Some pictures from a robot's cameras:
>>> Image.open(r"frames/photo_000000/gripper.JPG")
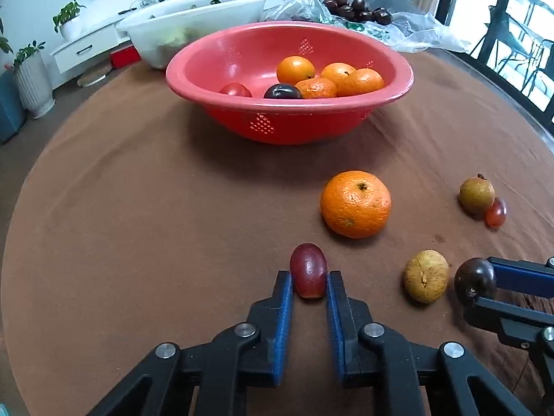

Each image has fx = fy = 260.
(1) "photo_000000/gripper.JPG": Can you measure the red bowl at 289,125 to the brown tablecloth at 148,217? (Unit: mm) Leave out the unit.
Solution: 109
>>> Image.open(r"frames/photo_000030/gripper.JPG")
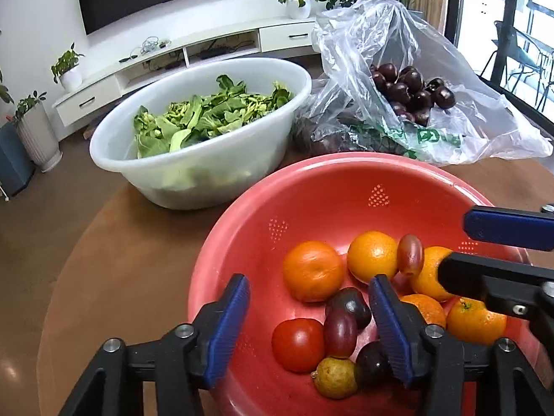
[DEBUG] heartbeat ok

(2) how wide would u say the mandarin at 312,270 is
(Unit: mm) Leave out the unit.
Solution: 39
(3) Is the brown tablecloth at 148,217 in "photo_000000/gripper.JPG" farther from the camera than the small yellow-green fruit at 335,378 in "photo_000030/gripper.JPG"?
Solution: yes
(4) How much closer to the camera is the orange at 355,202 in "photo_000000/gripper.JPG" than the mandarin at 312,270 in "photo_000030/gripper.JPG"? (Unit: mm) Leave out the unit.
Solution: 23
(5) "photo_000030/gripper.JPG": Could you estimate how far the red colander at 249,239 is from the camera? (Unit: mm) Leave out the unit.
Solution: 152
